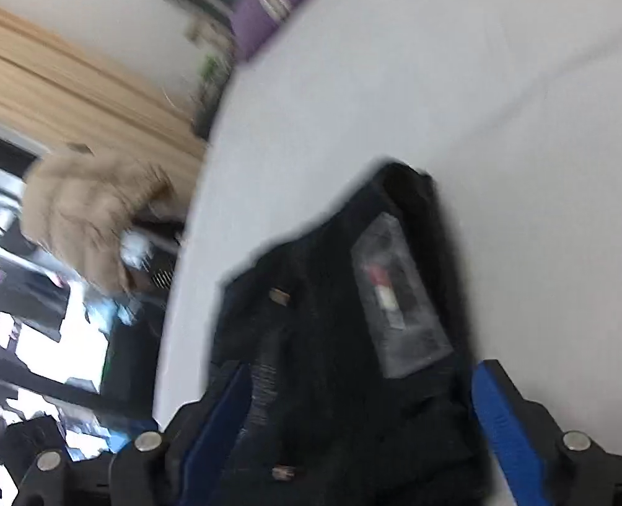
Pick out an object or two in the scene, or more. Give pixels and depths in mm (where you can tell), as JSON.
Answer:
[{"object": "beige curtain", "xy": [38, 83]}, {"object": "pants", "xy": [347, 381], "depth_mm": 188}]

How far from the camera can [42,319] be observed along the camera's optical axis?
2.13 metres

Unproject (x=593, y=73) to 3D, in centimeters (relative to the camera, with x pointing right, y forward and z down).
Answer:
(16.0, 15.9, -10.8)

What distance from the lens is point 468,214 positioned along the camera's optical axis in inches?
7.92

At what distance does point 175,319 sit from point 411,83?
481mm

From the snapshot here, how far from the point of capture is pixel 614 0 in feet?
0.51

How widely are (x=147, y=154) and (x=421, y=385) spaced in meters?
1.77

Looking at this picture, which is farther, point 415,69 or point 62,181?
point 62,181

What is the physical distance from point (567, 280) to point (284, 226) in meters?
0.28

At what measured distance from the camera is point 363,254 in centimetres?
20.3

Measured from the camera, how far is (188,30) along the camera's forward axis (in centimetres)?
172.2

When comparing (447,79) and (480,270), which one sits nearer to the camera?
(480,270)

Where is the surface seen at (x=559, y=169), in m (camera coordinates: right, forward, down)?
(0.125, 0.163, -0.044)

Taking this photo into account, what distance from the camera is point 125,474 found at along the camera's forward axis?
0.211ft

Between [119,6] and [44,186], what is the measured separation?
3.678ft

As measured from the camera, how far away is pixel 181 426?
83 millimetres

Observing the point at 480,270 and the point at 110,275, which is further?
the point at 110,275

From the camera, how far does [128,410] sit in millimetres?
1235
